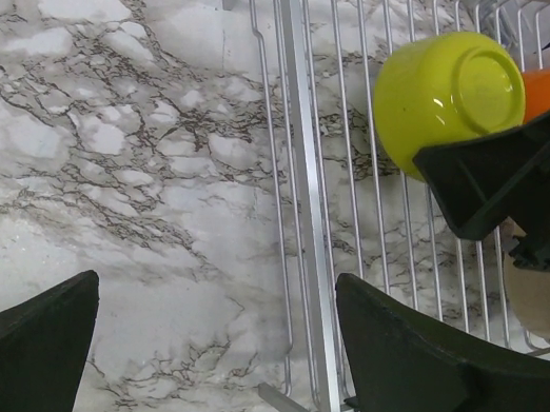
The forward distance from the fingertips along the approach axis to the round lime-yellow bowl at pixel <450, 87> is 16.3 cm.
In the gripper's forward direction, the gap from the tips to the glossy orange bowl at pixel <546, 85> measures 21.2 cm.
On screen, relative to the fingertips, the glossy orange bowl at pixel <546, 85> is higher.
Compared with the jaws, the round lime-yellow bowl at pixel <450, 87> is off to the right.
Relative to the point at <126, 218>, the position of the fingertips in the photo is lower.
